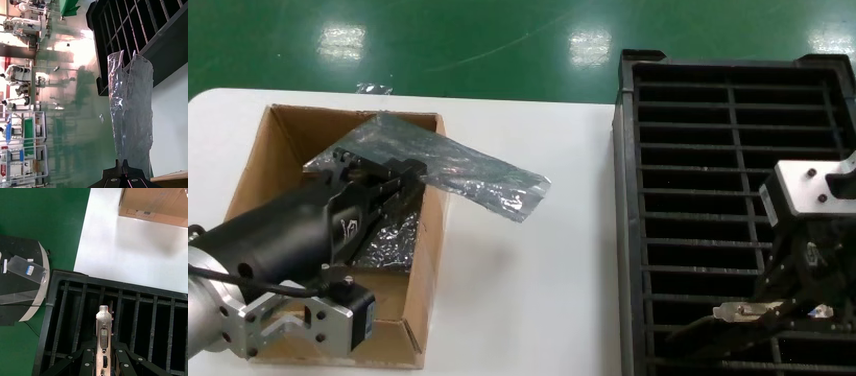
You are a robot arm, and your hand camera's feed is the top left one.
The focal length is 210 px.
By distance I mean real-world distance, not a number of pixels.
Give an estimate of the distance between point (82, 178) and point (84, 65). Use a full sentence.
From point (82, 178) to point (84, 65) it is 1.98m.
Estimate the camera's range to point (84, 65). Use a full sentence.
The estimated depth of point (84, 65) from the camera is 3.63m.
Okay, point (80, 96) versus point (61, 45): which one's closer to the camera? Use a full sentence.
Looking at point (80, 96) and point (61, 45), the camera sits closer to point (80, 96).
Which one is deeper in the image, point (101, 120) or point (84, 65)? Use a full sentence.
Checking point (84, 65) against point (101, 120), the farther from the camera turns out to be point (84, 65).
